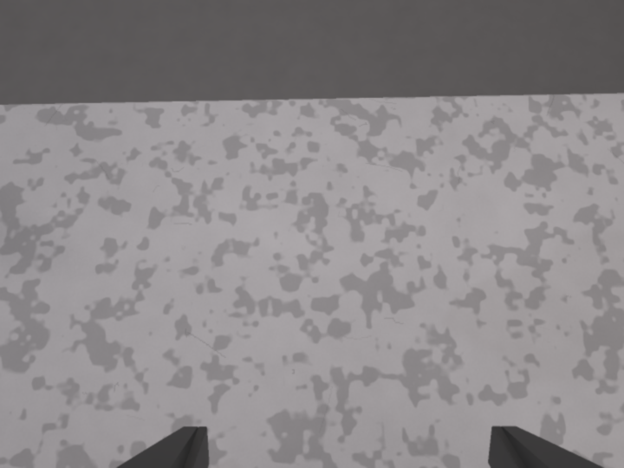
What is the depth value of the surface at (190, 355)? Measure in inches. The depth is 7.4 in.
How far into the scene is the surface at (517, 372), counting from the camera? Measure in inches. Roughly 7.4 in from the viewpoint.
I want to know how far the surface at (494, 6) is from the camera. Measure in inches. The depth is 47.6 in.
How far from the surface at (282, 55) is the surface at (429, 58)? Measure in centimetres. The distance is about 38.4 cm.
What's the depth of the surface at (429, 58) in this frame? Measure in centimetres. The camera is 115.6 cm from the surface at (429, 58).
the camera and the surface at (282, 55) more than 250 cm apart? No.
